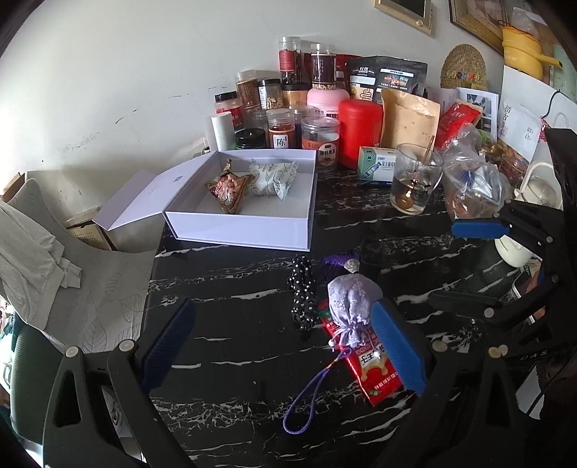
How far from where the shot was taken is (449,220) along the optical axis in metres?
0.408

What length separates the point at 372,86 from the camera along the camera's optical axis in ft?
1.608

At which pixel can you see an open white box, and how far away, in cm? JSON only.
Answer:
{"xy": [244, 230], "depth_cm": 35.7}

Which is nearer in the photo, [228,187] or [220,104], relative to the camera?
[228,187]

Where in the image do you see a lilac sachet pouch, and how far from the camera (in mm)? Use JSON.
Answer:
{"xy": [351, 307], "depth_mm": 236}

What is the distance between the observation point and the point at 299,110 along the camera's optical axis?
52.6 cm

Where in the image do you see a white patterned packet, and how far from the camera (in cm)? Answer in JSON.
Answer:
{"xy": [272, 176], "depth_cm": 43.8}

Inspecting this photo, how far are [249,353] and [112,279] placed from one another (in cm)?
83.0

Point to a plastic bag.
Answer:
[476, 187]

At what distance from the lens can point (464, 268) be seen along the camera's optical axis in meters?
0.314

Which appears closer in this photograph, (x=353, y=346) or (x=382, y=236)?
(x=353, y=346)

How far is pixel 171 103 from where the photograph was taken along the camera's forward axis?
570mm

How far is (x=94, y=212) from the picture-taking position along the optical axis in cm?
73.1

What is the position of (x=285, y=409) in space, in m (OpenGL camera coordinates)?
(-0.003, -0.201, -0.198)

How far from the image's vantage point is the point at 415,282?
310mm

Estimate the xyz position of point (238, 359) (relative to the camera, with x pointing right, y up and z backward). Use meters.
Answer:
(-0.062, -0.158, -0.246)

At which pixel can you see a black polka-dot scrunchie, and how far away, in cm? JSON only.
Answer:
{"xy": [302, 292], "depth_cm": 28.7}

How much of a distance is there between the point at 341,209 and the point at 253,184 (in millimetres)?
187

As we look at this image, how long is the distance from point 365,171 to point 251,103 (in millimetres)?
394

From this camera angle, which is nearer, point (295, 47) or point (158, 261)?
point (158, 261)

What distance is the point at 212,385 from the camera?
0.715 feet

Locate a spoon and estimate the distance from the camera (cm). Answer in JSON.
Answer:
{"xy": [415, 179], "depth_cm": 36.3}

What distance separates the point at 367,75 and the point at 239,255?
0.585 m
